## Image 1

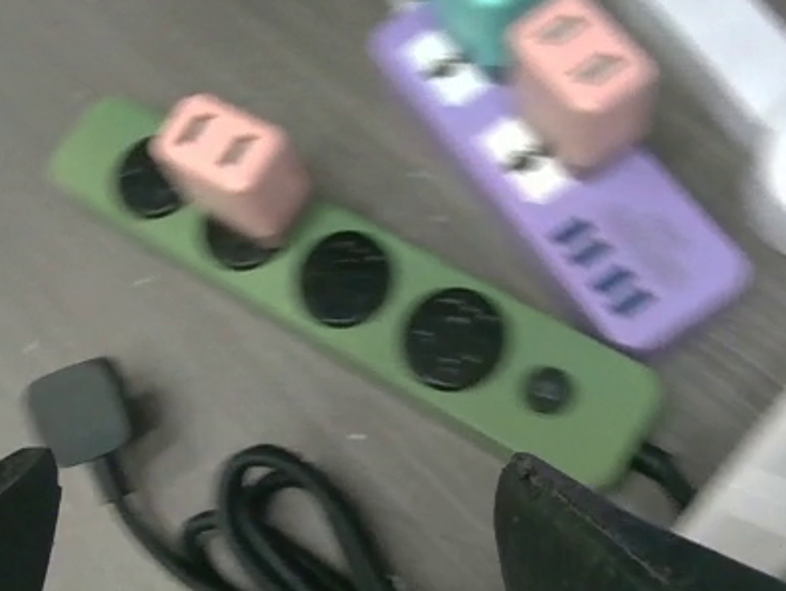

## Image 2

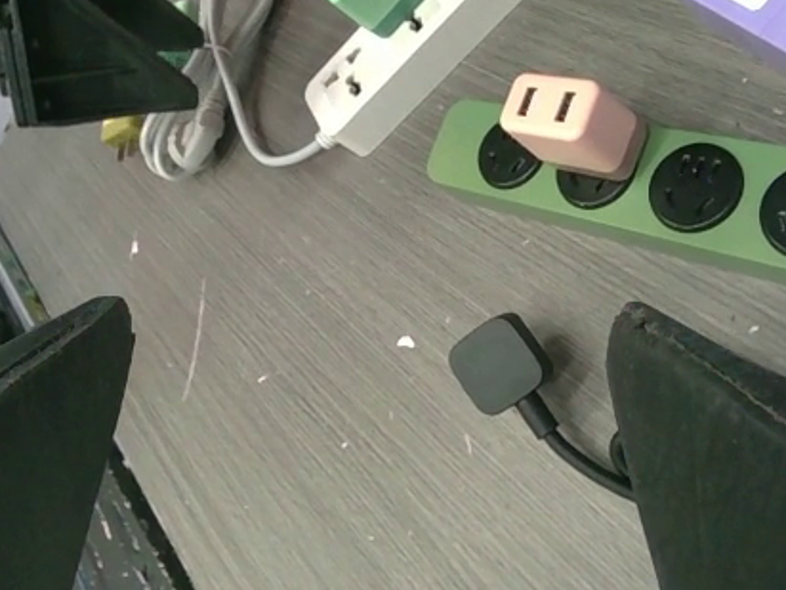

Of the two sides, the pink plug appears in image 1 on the left.
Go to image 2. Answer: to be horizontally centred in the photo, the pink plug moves left.
